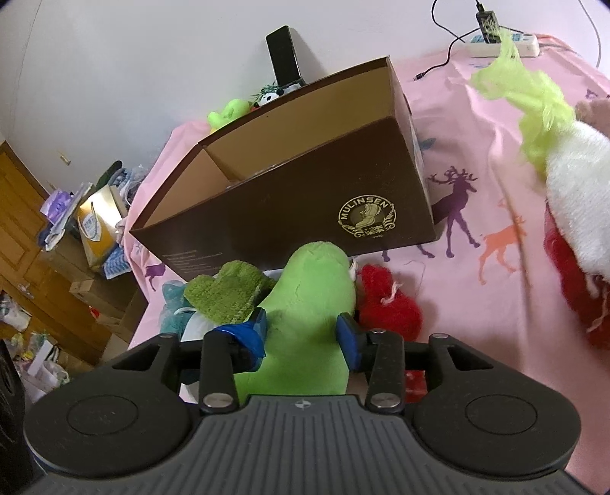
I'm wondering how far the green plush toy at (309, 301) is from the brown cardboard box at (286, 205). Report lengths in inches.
3.5 in
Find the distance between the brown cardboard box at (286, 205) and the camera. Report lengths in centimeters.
20.9 cm
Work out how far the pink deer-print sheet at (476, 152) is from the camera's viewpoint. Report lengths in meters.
0.244 m
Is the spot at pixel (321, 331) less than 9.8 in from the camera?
yes
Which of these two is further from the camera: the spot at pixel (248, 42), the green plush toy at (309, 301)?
the spot at pixel (248, 42)
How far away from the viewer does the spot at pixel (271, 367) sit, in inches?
4.8 in
